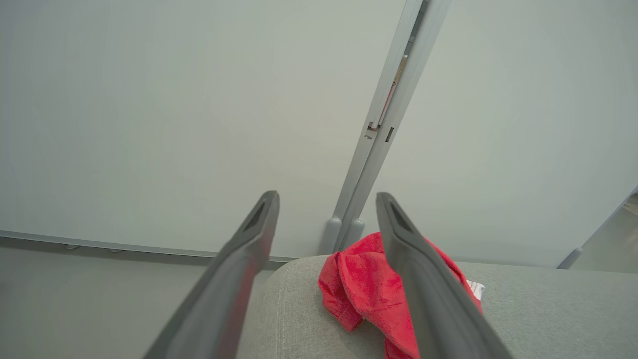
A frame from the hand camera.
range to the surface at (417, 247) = 7.7 cm
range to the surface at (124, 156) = 49.4 cm
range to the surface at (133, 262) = 64.2 cm
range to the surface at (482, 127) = 57.8 cm
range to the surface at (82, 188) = 51.3 cm
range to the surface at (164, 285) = 60.9 cm
